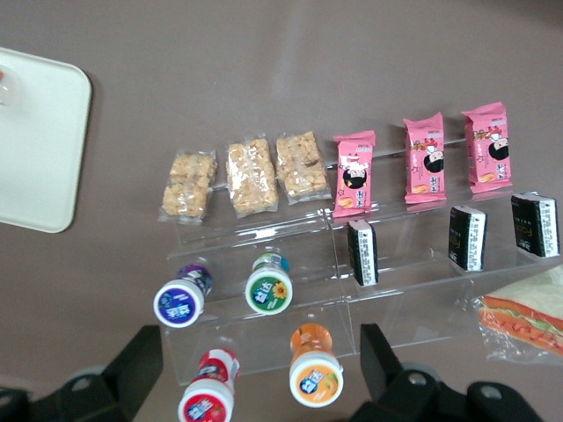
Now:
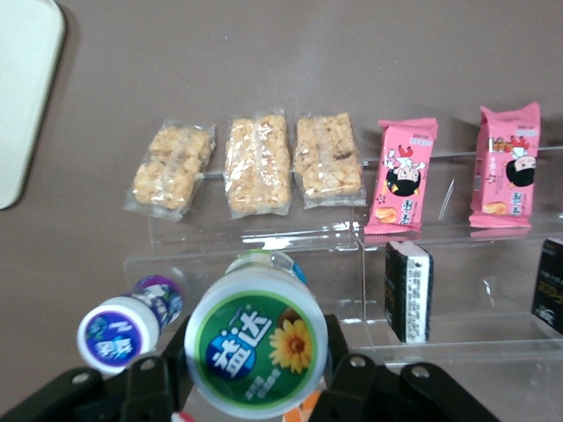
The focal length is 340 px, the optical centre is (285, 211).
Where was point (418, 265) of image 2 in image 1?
[365, 235]
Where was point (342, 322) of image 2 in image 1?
[323, 280]
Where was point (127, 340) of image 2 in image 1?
[186, 305]
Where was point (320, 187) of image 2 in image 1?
[298, 189]
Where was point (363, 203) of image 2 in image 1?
[330, 196]
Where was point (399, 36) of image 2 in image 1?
[343, 69]
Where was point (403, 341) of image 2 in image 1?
[362, 285]
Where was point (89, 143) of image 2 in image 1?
[121, 174]
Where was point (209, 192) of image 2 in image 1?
[217, 200]
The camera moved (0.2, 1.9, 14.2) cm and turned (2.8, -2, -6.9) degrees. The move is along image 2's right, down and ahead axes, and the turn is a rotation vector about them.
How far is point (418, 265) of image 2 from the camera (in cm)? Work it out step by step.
In image 1: (365, 235)
Lens distortion: small
Without the rotation = (365, 235) rotated by (-2.8, 2, 6.9) degrees = (374, 262)
Shift in x = 374 − 418 = -44 px
Pixels from centre = 374 − 285 = 89 px
Depth = (focal length × move right − pixels from centre × move ahead) ÷ shift = (340 × 0.2 − 89 × 14.2) ÷ (-44) = (68 − 1263.8) ÷ (-44) = -1195.8 ÷ (-44) = 27.2 cm
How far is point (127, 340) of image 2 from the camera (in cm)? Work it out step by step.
In image 1: (186, 305)
Lens distortion: small
Without the rotation = (186, 305) rotated by (-2.8, 2, 6.9) degrees = (186, 310)
Shift in x = 186 − 127 = 59 px
Pixels from centre = 186 − 285 = -99 px
Depth = (focal length × move right − pixels from centre × move ahead) ÷ shift = (340 × 0.2 − (-99) × 14.2) ÷ 59 = (68 − (-1405.8)) ÷ 59 = 1473.8 ÷ 59 = 25.0 cm
